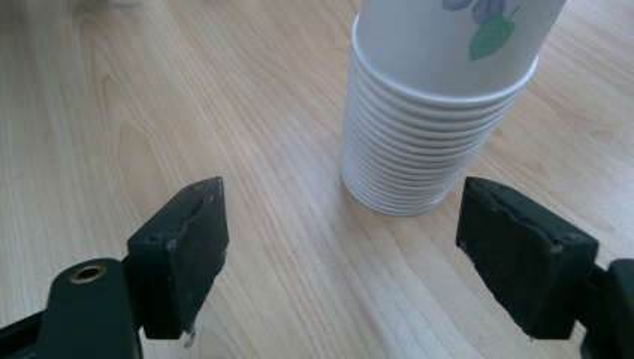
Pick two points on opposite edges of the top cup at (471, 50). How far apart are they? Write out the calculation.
Actual size: about 6.0 cm
Edge pixels: (359, 50), (537, 50)
Size in the image = 537 - 359 = 178 px
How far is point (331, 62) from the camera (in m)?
0.265
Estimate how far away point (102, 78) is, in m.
0.259
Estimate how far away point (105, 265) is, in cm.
6.4
